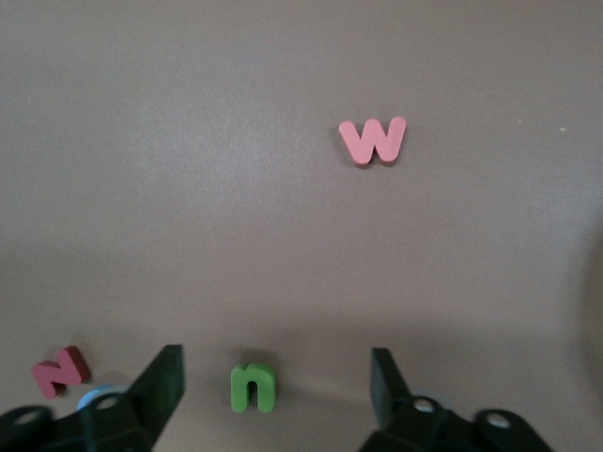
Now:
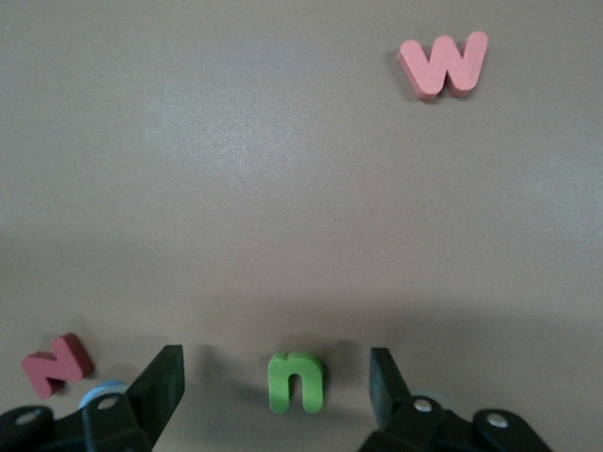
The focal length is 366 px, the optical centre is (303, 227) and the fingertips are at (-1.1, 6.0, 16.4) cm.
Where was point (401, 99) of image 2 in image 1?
[341, 164]
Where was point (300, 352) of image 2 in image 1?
[257, 363]
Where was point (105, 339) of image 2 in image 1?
[101, 350]
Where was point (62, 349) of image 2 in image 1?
[65, 358]
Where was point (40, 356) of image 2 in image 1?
[46, 364]
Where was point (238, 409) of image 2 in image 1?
[206, 410]
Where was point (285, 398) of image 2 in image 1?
[245, 401]
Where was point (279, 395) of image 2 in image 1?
[239, 399]
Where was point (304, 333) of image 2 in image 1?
[261, 348]
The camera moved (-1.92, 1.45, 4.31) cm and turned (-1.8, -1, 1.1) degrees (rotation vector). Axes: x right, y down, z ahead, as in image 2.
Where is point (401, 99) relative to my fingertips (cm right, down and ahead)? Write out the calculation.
Match in image 1: (341, 164)
Lens distortion: small
Corrected for the turn = (341, 164) rotated by (1.8, 1, -1.1) degrees = (346, 151)
Disparity in x = 346 - 401 = -55 px
Pixels from centre = 346 - 303 = 43 px
Depth = (focal length * move right - pixels from centre * move ahead) / disparity = (366 * (-1.92) - 43 * 4.31) / (-55) = (-702.72 - 185.33) / (-55) = -888.05 / (-55) = 16.1 cm
Right of the camera = (x - centre x) * depth / focal length = (401 - 303) * 16.1 / 366 = 4.3 cm
Down from the camera = (y - centre y) * depth / focal length = (99 - 227) * 16.1 / 366 = -5.6 cm
Offset = (right, down, depth) - fingertips = (4.3, -5.6, 16.1) - (-1.1, 6.0, 16.4) = (5.4, -11.6, -0.3) cm
If I closed now, would that point be between the fingertips? no
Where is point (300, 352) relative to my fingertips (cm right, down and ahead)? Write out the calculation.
Match in image 1: (257, 363)
Lens distortion: small
Corrected for the turn = (257, 363) rotated by (1.8, 1, -1.1) degrees = (266, 351)
Disparity in x = 266 - 300 = -34 px
Pixels from centre = 266 - 303 = -37 px
Depth = (focal length * move right - pixels from centre * move ahead) / disparity = (366 * (-1.92) - (-37) * 4.31) / (-34) = (-702.72 - (-159.47)) / (-34) = -543.25 / (-34) = 16.0 cm
Right of the camera = (x - centre x) * depth / focal length = (300 - 303) * 16.0 / 366 = -0.1 cm
Down from the camera = (y - centre y) * depth / focal length = (352 - 227) * 16.0 / 366 = 5.5 cm
Offset = (right, down, depth) - fingertips = (-0.1, 5.5, 16.0) - (-1.1, 6.0, 16.4) = (1.0, -0.5, -0.4) cm
If I closed now, would that point be between the fingertips? yes
